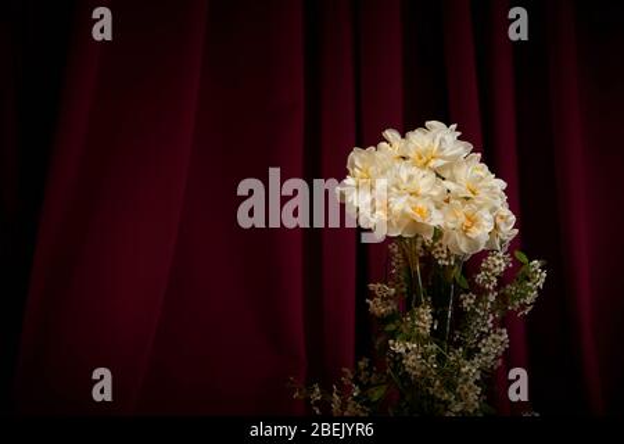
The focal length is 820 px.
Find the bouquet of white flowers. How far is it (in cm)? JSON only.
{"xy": [431, 278], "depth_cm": 97.9}
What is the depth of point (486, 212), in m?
0.89
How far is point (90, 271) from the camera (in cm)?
123.1
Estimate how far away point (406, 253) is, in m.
0.96
